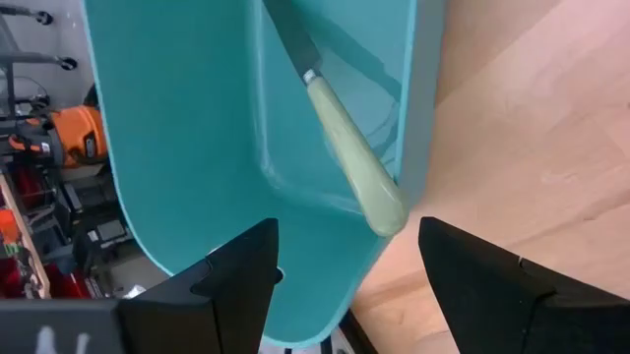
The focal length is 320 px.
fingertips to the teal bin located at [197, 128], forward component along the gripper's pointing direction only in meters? 0.143
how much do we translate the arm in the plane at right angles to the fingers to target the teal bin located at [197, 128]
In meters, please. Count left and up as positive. [0.102, 0.010]
